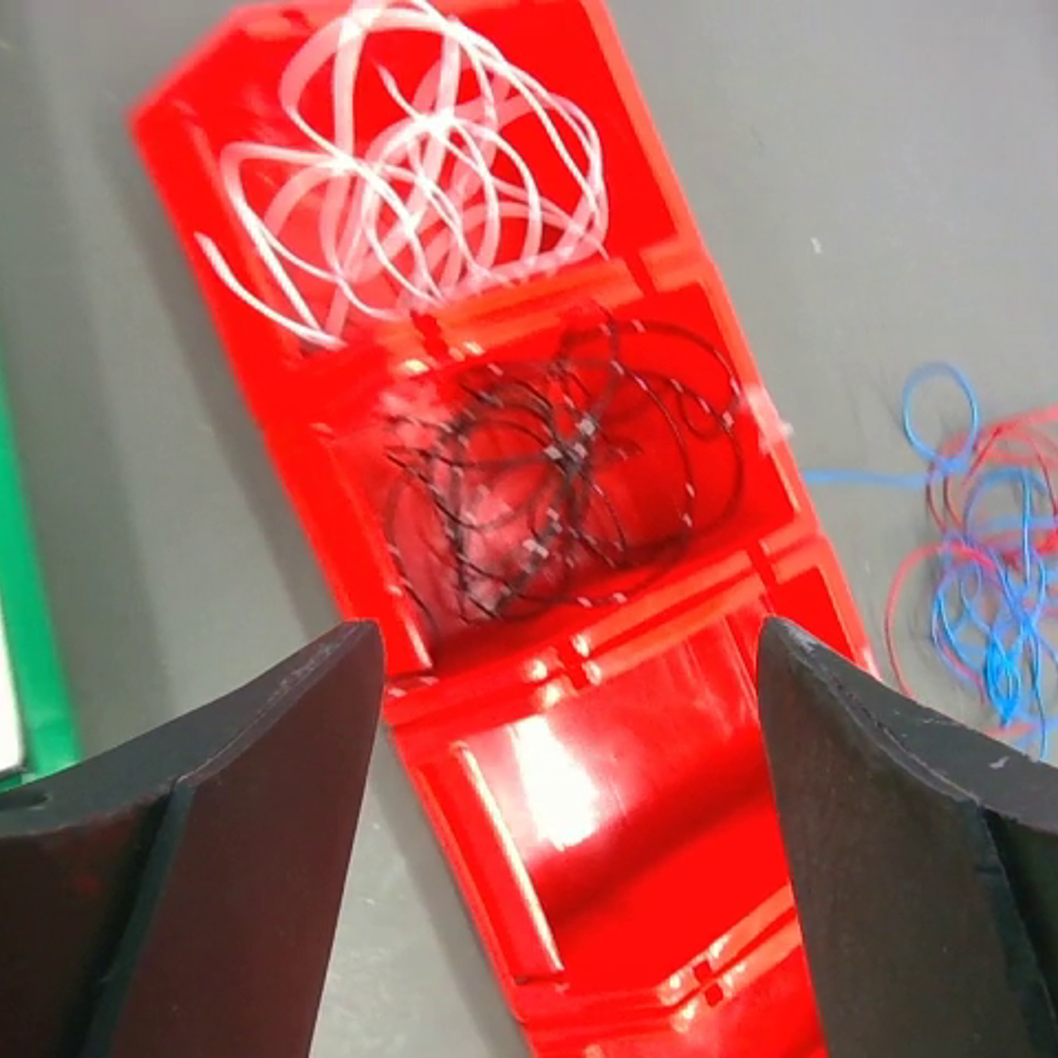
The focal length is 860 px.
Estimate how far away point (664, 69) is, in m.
0.446
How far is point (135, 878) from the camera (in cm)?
6.8
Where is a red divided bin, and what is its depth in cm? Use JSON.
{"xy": [578, 739], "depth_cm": 37.4}
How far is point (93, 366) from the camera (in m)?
0.319
